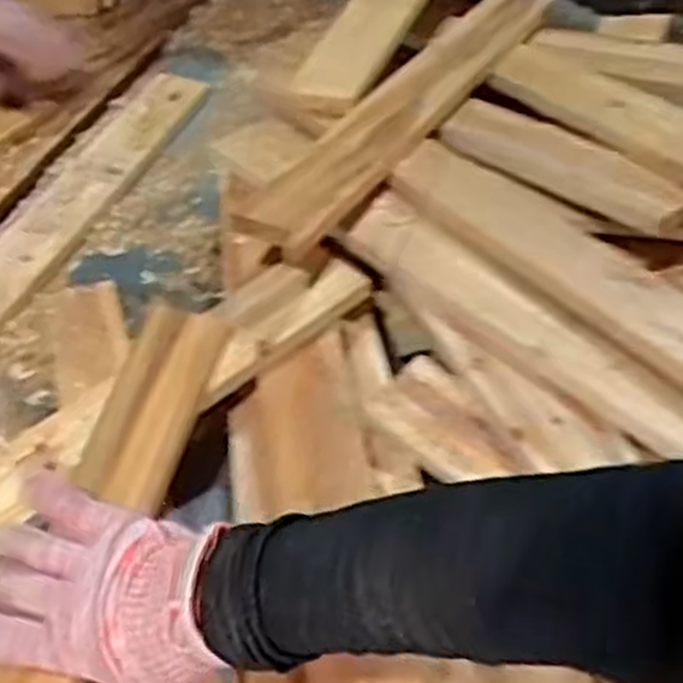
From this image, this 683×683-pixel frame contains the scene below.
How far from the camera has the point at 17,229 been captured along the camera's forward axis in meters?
0.829

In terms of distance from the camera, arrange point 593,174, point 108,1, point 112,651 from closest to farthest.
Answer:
point 112,651 < point 593,174 < point 108,1

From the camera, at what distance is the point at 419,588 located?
37.1 centimetres

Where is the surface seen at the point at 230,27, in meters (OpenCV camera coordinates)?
(-0.129, -0.364, 1.099)

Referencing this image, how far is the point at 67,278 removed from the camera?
32.02 inches

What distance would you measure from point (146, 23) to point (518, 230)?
61.5 cm

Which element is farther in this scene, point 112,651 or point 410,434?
point 410,434

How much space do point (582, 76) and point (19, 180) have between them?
0.527m

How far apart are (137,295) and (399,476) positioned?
29.8 cm

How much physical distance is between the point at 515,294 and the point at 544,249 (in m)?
0.051

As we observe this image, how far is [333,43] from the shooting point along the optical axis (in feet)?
2.908

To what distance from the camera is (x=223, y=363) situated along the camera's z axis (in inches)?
25.17

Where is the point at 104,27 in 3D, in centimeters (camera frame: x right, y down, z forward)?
(-27.6, -36.6, 109.6)

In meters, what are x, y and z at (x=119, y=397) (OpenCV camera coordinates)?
(-0.145, 0.036, 0.622)

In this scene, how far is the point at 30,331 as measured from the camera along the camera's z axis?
74.1cm

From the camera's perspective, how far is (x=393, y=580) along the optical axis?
379 millimetres

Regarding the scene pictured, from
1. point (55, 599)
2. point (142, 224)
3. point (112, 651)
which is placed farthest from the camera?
point (142, 224)

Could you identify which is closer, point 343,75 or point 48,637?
point 48,637

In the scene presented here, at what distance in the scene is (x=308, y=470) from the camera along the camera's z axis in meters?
0.617

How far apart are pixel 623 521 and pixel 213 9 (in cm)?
95.5

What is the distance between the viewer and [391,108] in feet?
2.510

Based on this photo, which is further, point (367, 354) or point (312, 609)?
point (367, 354)

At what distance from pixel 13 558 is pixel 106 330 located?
0.257 meters
